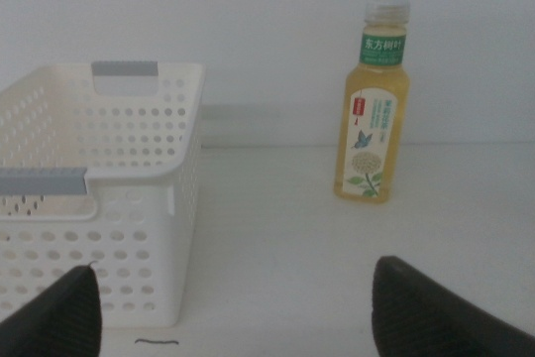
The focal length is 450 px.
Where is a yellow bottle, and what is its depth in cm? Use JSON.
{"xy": [373, 109], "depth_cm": 44.7}
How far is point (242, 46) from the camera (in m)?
0.57
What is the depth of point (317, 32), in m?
0.56
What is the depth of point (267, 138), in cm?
63.5
